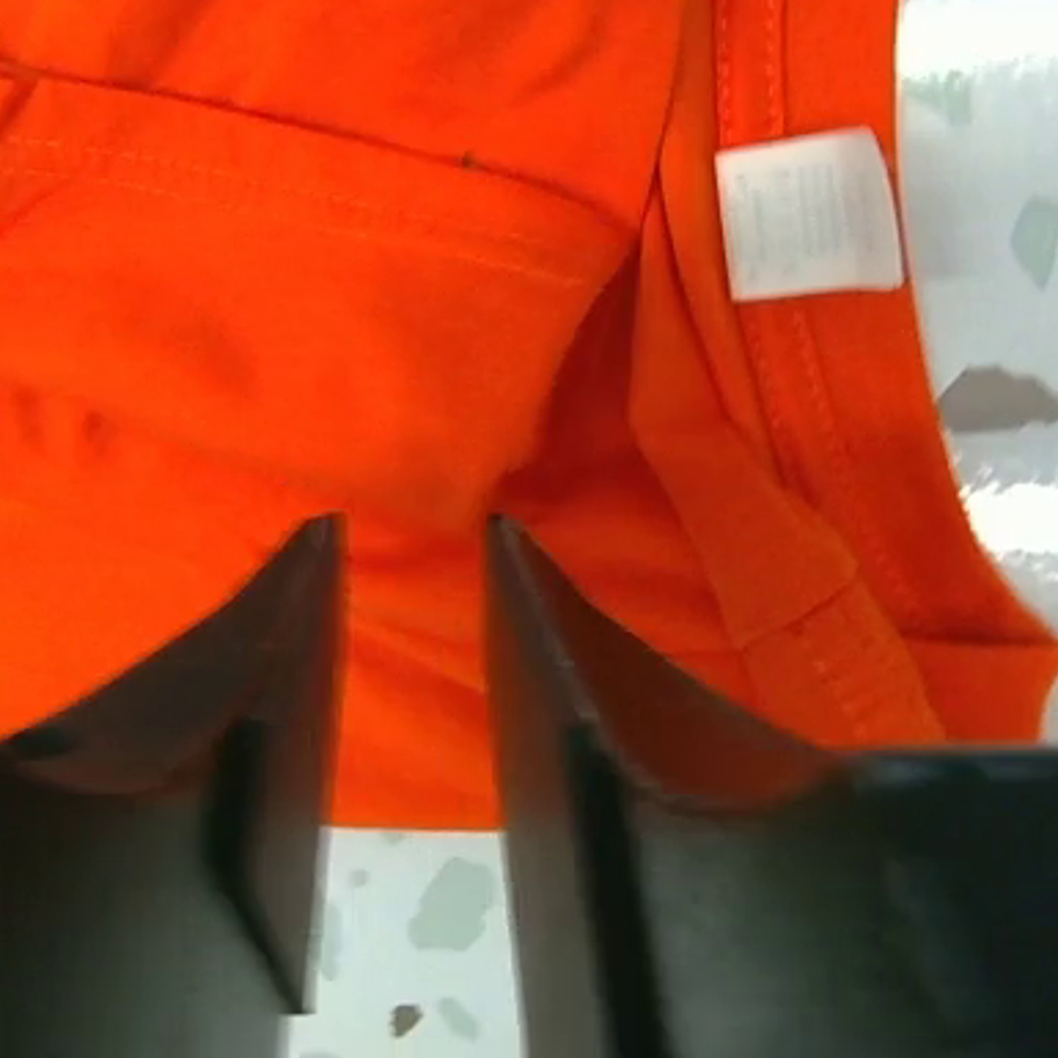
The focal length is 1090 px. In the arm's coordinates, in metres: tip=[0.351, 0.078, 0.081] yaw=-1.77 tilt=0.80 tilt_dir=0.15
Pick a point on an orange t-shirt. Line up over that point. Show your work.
Orange t-shirt: pixel (212, 171)
Going straight down, the gripper lands at: (512, 474)
Offset right in the picture: about -0.059 m
Offset up in the picture: about 0.056 m
Picture right, in the arm's axes = (cos(yaw), sin(yaw)) = (cos(-1.77), sin(-1.77)) = (-0.198, -0.980)
Picture up, in the arm's axes = (-sin(yaw), cos(yaw)) = (0.980, -0.198)
Move = offset right * picture right + offset up * picture up = -0.059 * (-0.198, -0.980) + 0.056 * (0.980, -0.198) = (0.067, 0.047) m
New position = tip + move = (0.351, 0.078) + (0.067, 0.047) = (0.418, 0.125) m
Length of the move = sqrt(0.067^2 + 0.047^2) = 0.082 m
Already lined up (within 0.02 m)? 0.082 >= 0.02, so no
